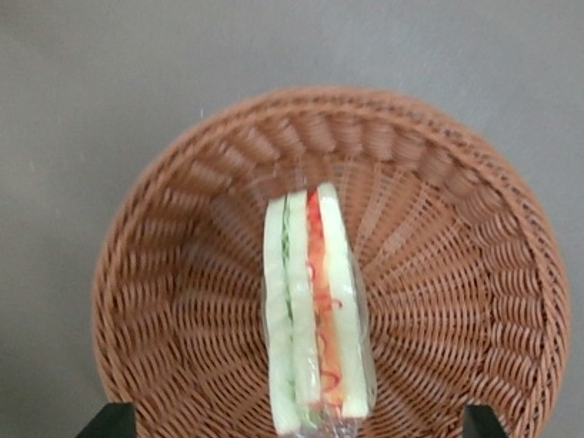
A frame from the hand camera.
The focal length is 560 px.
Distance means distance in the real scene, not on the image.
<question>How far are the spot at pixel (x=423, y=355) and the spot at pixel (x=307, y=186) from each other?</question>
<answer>0.141 m</answer>
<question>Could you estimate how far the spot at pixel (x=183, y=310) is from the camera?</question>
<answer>0.392 m</answer>
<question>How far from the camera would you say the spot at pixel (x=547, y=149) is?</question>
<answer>0.365 m</answer>
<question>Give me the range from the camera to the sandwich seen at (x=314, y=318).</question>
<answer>0.288 m</answer>
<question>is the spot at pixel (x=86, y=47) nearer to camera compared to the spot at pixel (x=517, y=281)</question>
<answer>no</answer>
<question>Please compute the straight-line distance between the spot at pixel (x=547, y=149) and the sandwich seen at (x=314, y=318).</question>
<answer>0.206 m</answer>
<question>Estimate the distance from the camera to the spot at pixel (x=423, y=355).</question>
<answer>0.373 m</answer>
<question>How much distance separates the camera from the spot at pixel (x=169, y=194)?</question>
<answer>0.349 m</answer>
